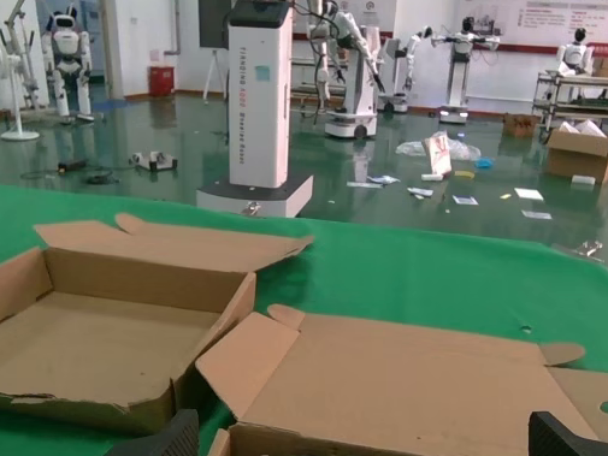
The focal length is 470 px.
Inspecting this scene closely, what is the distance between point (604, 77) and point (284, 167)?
15.496 feet

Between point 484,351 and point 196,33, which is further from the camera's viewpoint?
point 196,33

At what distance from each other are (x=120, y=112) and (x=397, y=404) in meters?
6.96

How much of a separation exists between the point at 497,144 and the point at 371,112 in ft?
5.28

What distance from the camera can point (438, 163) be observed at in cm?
412.7

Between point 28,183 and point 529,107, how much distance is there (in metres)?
5.80

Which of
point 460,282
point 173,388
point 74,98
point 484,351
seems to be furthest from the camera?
point 74,98

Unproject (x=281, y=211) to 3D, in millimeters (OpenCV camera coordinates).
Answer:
(-114, -85, 2413)

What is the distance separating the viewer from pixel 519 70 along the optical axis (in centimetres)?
602.5

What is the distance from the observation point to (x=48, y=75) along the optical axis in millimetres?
5925

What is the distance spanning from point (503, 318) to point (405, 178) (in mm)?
3555

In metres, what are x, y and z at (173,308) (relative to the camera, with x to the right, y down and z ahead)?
(-0.141, 0.088, 0.521)

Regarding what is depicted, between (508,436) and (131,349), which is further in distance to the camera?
(131,349)

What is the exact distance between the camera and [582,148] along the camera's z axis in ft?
13.79

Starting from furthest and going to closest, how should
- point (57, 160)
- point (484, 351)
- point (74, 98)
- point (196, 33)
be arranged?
point (196, 33)
point (74, 98)
point (57, 160)
point (484, 351)

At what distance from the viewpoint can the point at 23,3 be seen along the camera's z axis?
5.51 meters

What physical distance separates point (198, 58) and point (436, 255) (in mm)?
7332

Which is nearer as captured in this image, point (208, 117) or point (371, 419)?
point (371, 419)

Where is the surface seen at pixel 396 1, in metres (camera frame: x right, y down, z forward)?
(1.222, -2.980, 6.115)

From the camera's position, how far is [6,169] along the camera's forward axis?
4.08 meters

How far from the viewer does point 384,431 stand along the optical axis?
0.29m

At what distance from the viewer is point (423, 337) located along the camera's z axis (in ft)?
1.48

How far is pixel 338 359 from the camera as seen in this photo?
0.40m
